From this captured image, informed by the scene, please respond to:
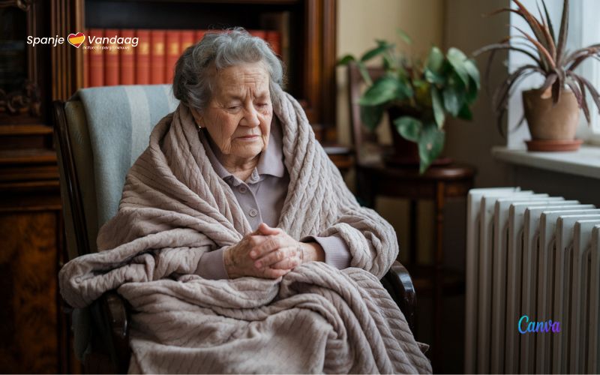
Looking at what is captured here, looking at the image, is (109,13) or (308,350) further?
(109,13)

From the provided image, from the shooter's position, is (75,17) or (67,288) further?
(75,17)

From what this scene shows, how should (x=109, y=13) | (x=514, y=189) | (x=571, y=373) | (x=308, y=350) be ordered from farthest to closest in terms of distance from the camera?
(x=109, y=13) > (x=514, y=189) > (x=571, y=373) > (x=308, y=350)

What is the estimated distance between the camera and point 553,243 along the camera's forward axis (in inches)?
75.4

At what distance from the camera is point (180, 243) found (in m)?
1.67

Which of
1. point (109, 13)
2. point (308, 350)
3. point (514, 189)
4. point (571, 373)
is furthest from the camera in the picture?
point (109, 13)

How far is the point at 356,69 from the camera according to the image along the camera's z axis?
281 centimetres

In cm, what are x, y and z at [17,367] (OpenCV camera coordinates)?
(-98, 62, 247)

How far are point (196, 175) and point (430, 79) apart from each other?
1.01 metres

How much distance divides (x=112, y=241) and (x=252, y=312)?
0.40m

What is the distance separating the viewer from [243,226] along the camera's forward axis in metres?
1.76

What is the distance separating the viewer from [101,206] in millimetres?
1924

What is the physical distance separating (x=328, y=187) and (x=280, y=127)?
216 millimetres

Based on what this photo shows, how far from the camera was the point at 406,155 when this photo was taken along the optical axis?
101 inches

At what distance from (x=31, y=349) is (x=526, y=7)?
2.06 m

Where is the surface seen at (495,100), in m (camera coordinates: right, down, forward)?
(0.64, -0.29, 2.36)

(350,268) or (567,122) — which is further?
(567,122)

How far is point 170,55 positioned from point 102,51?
0.25 meters

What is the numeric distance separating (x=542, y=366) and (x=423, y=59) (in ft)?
4.66

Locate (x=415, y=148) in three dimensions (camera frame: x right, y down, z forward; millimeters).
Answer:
(411, -138, 2561)

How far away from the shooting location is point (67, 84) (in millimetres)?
2492

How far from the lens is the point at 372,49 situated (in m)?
2.75

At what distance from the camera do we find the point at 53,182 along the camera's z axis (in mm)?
2412
